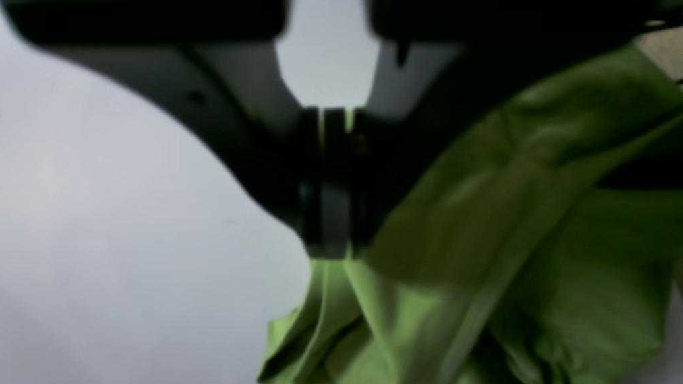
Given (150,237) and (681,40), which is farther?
(681,40)

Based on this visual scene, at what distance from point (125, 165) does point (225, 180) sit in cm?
5.7

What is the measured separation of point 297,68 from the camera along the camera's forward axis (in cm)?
19.7

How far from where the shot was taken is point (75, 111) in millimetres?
197

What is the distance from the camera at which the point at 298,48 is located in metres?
0.195

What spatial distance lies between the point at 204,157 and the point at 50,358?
17.1 cm

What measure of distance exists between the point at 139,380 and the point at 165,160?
151mm

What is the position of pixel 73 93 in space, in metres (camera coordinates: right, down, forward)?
(-0.146, -0.053, 0.195)

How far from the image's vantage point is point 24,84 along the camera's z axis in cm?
19.2

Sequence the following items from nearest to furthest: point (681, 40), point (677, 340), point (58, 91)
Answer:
point (58, 91), point (677, 340), point (681, 40)

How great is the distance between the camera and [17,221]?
20.8 centimetres

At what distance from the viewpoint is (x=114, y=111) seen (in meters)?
0.198

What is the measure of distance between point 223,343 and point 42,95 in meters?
0.179

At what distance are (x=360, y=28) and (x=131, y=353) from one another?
244mm

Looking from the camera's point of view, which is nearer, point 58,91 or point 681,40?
point 58,91

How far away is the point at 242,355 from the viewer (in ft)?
0.771

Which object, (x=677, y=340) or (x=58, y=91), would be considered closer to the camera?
(x=58, y=91)

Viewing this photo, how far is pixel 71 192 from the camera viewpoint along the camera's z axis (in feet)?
0.676

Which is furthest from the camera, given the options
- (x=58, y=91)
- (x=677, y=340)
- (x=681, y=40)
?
(x=681, y=40)

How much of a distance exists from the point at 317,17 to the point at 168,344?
8.63 inches

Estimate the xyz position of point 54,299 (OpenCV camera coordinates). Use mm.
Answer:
(-179, 67, 220)

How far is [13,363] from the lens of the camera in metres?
0.228

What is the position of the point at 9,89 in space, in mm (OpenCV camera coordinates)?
(-181, -56, 192)
